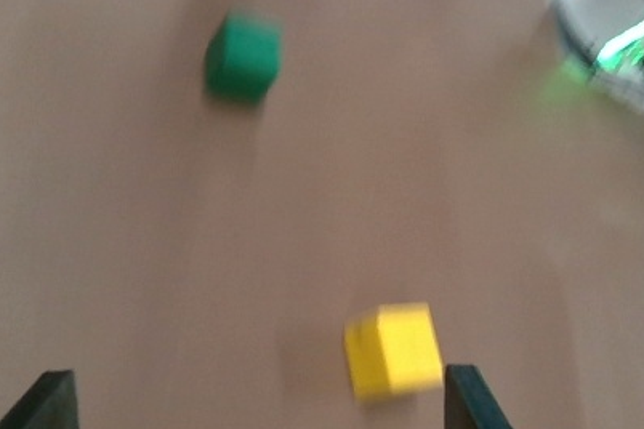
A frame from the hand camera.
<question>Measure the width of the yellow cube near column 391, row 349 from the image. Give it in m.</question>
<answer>0.067 m</answer>
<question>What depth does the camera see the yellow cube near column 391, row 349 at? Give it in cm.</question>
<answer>44.3 cm</answer>
